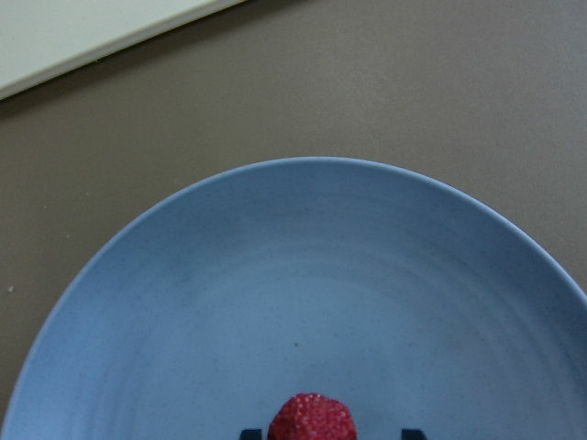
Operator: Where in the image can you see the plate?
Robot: column 275, row 274
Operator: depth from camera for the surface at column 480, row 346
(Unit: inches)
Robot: 6
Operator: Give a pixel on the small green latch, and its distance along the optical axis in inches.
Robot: Small green latch not found.
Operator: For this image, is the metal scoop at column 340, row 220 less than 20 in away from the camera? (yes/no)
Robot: Not in the image.
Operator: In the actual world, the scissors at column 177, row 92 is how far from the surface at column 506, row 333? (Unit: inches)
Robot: Can't see any scissors.
